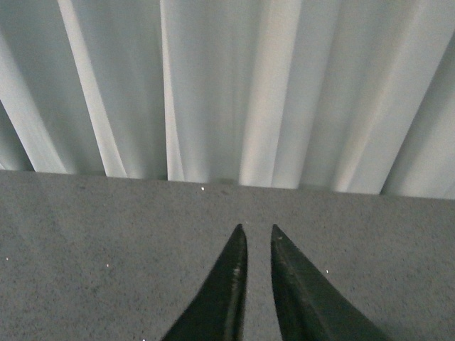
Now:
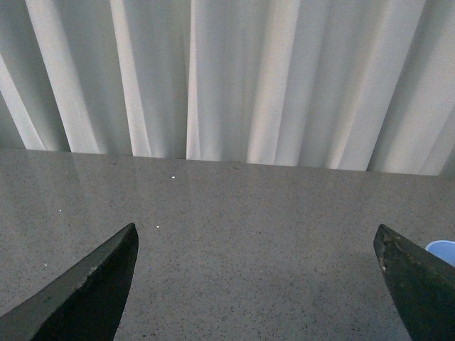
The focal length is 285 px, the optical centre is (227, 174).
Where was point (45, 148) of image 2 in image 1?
[3, 167]
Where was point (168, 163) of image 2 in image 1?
[146, 185]
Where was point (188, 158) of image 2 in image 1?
[170, 179]
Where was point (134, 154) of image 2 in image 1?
[107, 175]
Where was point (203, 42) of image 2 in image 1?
[179, 46]
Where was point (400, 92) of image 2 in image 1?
[426, 105]
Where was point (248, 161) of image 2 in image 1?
[240, 183]
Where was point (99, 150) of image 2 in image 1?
[66, 171]
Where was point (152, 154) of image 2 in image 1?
[128, 174]
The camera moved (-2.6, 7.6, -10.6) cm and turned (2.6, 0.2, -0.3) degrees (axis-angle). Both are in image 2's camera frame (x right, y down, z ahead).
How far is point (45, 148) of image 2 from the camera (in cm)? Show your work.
Same point in image 1: (3, 167)
Lens distortion: small
With the camera's turn undone = (3, 167) rotated by (-2.6, -0.2, 0.3) degrees = (1, 179)
Parallax in x = 1 - 45 = -44 px
Pixels from centre = 1 - 227 = -226 px
Depth = (focal length · move right - pixels from centre · move ahead) / parallax = (285 · (-2.6) - (-226) · (-10.6)) / (-44) = (-741 - 2395.6) / (-44) = -3136.6 / (-44) = 71.3 cm
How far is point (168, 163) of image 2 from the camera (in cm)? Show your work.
Same point in image 1: (146, 185)
Lens distortion: small
With the camera's turn undone = (146, 185) rotated by (-2.6, -0.2, 0.3) degrees = (145, 198)
Parallax in y = 198 - 163 = 35 px
Pixels from centre = 198 - 174 = 24 px
Depth = (focal length · move down - pixels from centre · move ahead) / parallax = (285 · 7.6 - 24 · (-10.6)) / 35 = (2166 - (-254.4)) / 35 = 2420.4 / 35 = 69.2 cm
